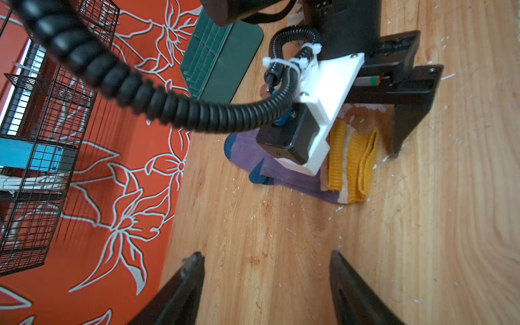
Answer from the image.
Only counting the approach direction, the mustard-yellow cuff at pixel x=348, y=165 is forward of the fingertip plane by 13.1cm.
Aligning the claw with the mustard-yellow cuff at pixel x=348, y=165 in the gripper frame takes 10.5cm to the right and 2.1cm down.
